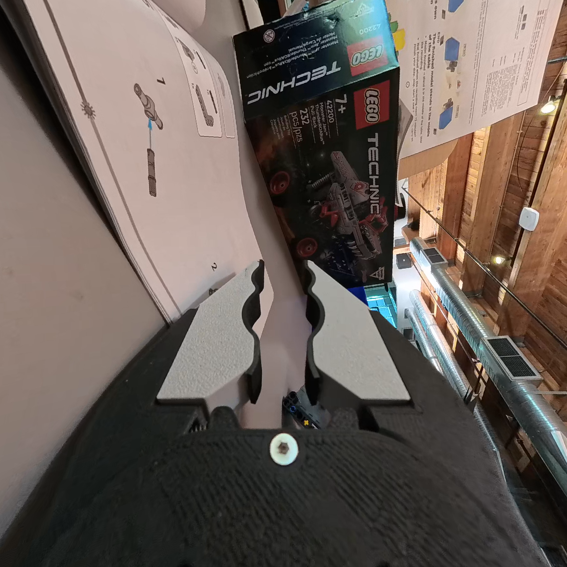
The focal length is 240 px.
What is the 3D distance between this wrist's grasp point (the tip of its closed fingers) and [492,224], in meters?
5.409

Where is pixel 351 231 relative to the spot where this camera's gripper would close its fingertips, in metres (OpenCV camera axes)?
(0.087, -0.053, 0.154)

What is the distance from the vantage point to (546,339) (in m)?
3.364

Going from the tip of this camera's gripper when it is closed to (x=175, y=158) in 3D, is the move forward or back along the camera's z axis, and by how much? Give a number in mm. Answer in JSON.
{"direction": "back", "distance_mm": 46}

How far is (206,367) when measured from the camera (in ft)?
0.233

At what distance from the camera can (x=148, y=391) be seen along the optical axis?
0.064 m

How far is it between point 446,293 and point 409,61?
5.114 meters

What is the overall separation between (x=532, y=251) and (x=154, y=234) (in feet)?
14.514

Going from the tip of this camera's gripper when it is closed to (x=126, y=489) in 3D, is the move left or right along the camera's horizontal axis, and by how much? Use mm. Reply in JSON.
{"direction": "left", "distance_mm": 29}

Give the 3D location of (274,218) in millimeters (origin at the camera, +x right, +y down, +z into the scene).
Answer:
(-11, -79, 289)

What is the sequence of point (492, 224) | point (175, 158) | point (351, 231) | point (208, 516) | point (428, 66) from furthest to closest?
1. point (492, 224)
2. point (428, 66)
3. point (351, 231)
4. point (175, 158)
5. point (208, 516)

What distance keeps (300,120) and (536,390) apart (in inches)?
164.60

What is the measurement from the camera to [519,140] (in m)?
3.351

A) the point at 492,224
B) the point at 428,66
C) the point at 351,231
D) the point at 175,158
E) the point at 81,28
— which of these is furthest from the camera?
the point at 492,224

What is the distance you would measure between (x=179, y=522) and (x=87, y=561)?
1.3 cm

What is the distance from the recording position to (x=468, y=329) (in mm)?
3855

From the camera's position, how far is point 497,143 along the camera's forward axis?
3.465 meters

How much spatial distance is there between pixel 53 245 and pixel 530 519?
5.676m

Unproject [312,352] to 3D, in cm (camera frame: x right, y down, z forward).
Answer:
(0.9, 2.2, 7.6)

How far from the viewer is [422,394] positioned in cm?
6.4

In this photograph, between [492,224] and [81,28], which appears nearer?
[81,28]

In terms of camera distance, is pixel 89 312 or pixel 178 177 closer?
pixel 89 312

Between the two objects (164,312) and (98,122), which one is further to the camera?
(164,312)

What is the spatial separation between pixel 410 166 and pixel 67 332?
0.471m

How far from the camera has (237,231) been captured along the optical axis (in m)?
0.170

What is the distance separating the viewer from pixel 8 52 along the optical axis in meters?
0.058

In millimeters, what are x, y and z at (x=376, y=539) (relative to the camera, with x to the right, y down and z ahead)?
(15, 42, 39)
